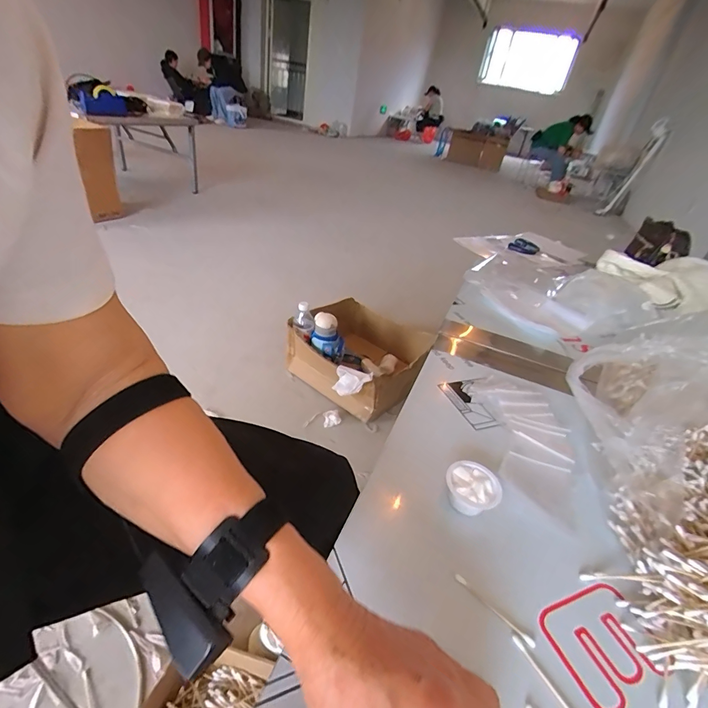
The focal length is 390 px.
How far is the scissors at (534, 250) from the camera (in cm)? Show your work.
Edge pixels: (509, 242), (566, 261)
True span parallel to the image plane ≈ 18.8 cm
Apparent span = sqrt((566 - 509)^2 + (261 - 242)^2) = 60 px
Distance from the camera = focal length * true span / apparent span = 390 * 18.8 / 60 = 122.2 cm
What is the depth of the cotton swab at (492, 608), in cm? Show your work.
Edge pixels: (455, 574), (535, 646)
True span parallel to the image plane ≈ 8.8 cm
Apparent span = sqrt((535 - 455)^2 + (646 - 574)^2) = 108 px
Distance from the camera = focal length * true span / apparent span = 390 * 8.8 / 108 = 31.8 cm
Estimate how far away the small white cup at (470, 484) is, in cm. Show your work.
Edge pixels: (447, 488), (502, 488)
True span parallel to the image plane ≈ 5.6 cm
Apparent span = 502 - 447 = 55 px
Distance from the camera = focal length * true span / apparent span = 390 * 5.6 / 55 = 39.7 cm
